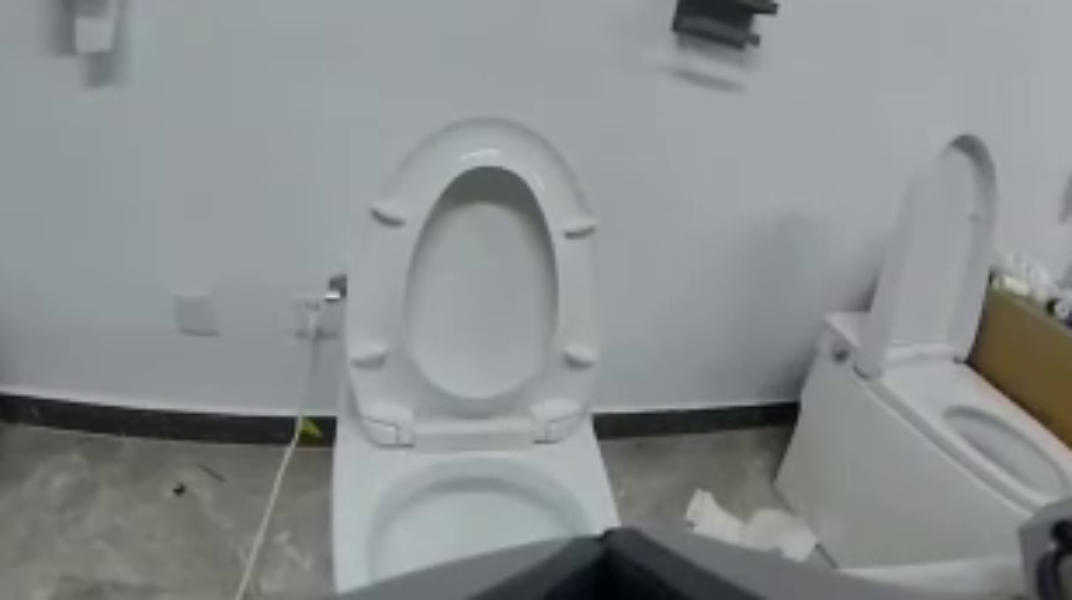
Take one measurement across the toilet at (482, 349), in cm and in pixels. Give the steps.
Real size ≈ 35.5 cm
Opposite edges: (342, 360), (598, 341)
Size in the image = √((598 - 342)² + (360 - 341)²) = 257 px
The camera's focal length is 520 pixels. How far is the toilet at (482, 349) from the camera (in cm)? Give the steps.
Depth = focal length · real size / size in the image = 520 · 35.5 / 257 = 71.8 cm
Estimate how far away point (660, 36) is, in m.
0.943
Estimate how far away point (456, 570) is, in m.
0.089
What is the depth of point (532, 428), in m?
0.742
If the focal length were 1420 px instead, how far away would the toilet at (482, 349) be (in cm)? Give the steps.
Depth = focal length · real size / size in the image = 1420 · 35.5 / 257 = 196.1 cm
